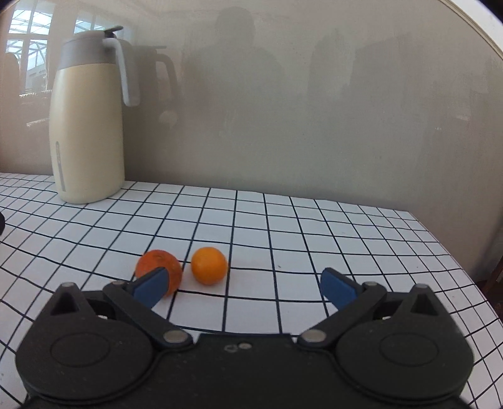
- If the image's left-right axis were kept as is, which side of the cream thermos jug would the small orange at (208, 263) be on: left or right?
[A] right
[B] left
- A
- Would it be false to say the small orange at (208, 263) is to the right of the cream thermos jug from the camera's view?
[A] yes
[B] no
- B
